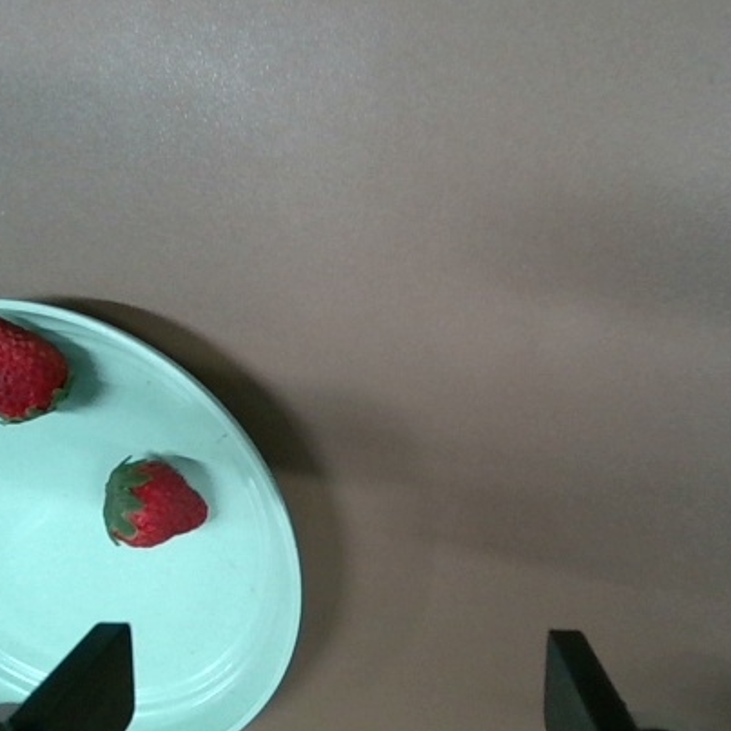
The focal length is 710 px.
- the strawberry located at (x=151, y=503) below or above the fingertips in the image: above
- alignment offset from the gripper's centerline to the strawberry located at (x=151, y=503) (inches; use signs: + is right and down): -2.8, -0.8
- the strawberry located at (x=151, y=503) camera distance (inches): 9.7
